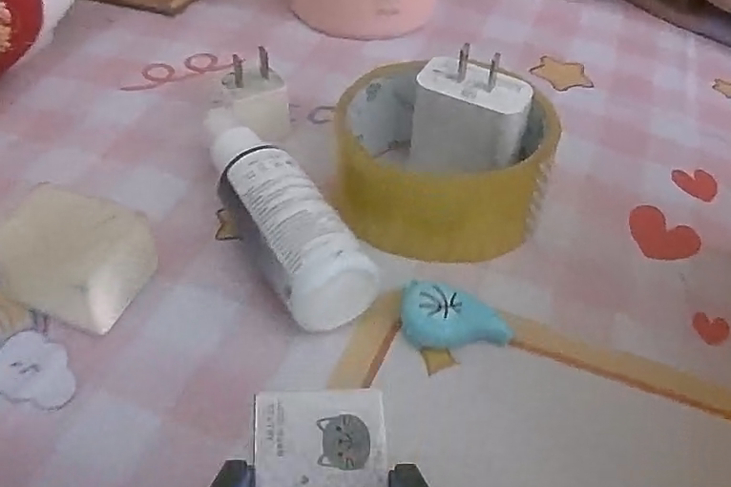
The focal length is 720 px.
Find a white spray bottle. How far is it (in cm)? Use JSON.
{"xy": [288, 224], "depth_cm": 24.2}
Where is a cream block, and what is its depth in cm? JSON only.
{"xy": [71, 255], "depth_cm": 24.1}
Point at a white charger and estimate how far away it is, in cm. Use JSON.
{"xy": [466, 108], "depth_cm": 25.9}
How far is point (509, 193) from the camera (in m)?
0.251
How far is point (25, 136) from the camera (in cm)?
33.5
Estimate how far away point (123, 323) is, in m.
0.258
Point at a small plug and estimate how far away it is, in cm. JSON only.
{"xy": [253, 97], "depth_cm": 30.0}
